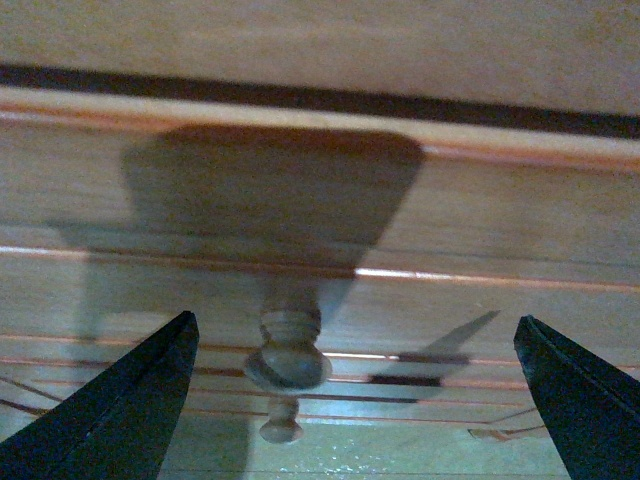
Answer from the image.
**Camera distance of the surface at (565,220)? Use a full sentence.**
The surface at (565,220) has a depth from the camera of 0.068 m.

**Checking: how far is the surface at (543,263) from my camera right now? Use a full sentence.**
Looking through the camera, the surface at (543,263) is about 0.083 m away.

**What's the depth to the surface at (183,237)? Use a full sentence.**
The surface at (183,237) is at a depth of 0.075 m.

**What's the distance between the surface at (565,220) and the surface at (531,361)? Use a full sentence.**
From the surface at (565,220) to the surface at (531,361) it is 0.042 m.

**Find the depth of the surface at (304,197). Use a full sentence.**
The camera sees the surface at (304,197) at a depth of 0.063 m.

